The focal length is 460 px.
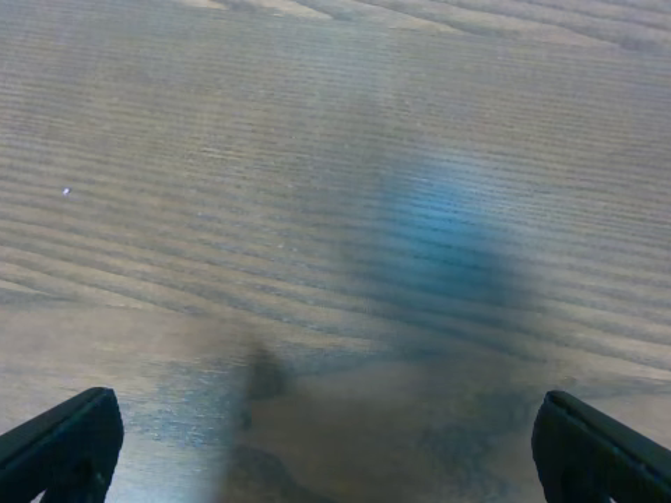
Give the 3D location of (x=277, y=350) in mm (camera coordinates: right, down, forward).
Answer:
(-22, 38, 174)

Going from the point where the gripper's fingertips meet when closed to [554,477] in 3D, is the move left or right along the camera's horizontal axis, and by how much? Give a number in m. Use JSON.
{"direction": "right", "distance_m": 0.046}

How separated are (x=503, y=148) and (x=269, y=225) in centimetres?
11.7

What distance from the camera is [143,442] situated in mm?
158

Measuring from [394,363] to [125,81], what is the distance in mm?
195

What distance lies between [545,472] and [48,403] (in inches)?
6.49

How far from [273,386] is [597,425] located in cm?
11.6

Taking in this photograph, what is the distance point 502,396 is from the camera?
0.169 m

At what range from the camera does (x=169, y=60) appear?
23.9cm

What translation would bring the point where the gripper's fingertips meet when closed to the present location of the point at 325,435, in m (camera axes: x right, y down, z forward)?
(0.000, 0.032, 0.066)

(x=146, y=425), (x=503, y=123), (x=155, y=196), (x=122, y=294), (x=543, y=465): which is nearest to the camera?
(x=543, y=465)

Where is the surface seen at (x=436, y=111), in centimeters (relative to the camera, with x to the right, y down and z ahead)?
(5.0, -7.0, 22.8)

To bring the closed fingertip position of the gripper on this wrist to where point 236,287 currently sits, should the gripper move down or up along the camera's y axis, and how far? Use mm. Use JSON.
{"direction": "up", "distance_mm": 19}

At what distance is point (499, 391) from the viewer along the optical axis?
0.557 feet

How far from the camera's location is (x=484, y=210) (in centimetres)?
20.3

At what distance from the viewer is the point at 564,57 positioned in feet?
0.806

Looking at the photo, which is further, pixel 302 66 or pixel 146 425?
pixel 302 66

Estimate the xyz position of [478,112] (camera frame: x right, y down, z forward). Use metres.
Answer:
(0.071, -0.069, 0.228)

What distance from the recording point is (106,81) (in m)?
0.231

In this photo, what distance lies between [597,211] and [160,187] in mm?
197

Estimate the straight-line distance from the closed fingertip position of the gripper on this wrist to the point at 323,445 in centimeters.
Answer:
7.4

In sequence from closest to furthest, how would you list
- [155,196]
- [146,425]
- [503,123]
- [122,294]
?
[146,425] < [122,294] < [155,196] < [503,123]

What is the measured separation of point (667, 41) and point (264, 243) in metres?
0.248

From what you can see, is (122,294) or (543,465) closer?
(543,465)

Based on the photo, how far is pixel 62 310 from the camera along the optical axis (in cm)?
17.8

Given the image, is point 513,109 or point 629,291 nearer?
point 629,291

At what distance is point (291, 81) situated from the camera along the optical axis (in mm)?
234
